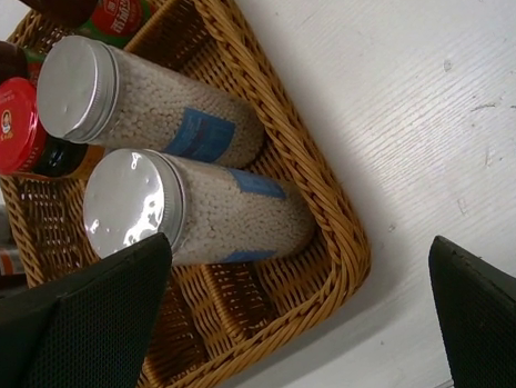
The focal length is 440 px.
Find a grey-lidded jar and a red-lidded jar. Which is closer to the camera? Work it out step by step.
Grey-lidded jar: pixel (104, 97), depth ≈ 22.7 cm
Red-lidded jar: pixel (19, 148), depth ≈ 27.7 cm
Depths: 22.7 < 27.7
Closer to the camera: grey-lidded jar
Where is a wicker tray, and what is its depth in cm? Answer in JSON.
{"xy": [228, 315], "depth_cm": 29.2}
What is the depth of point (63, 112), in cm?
23.4
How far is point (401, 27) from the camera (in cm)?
31.8
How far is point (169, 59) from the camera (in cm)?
39.4
